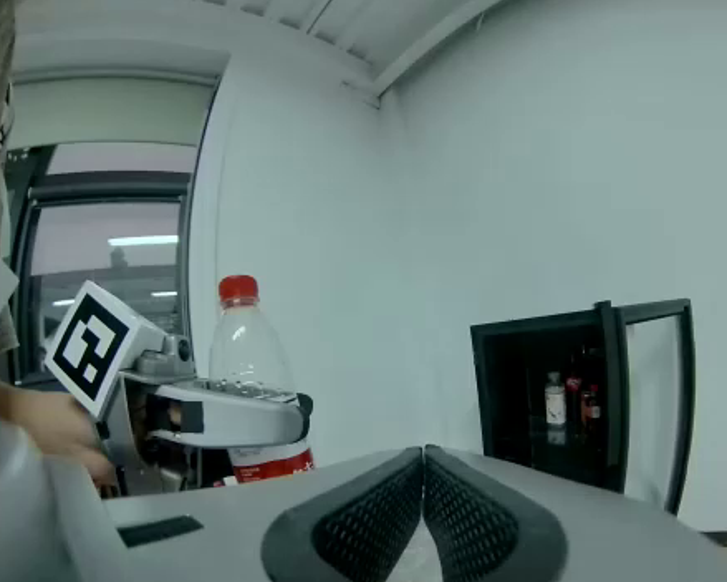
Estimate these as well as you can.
Quick one: how much further out is pixel (482, 156) than pixel (548, 123)?

Pixel (482, 156) is farther by 9.8 inches.

Quick one: how much further out is pixel (446, 281) than pixel (328, 498)?

Pixel (446, 281) is farther by 43.1 inches.

Quick one: how much further out is the fridge door located at (653, 387) than pixel (353, 470)?

The fridge door located at (653, 387) is farther by 13.7 inches.

Quick one: how much further out is pixel (408, 204) than pixel (338, 350)?

Pixel (408, 204) is farther by 11.3 inches.

The fridge door located at (653, 387) and pixel (482, 156): distance?

I'd say 47.9 inches.

In the actual world, pixel (353, 470) is how far from pixel (328, 498)?

Just about 0.9 inches.

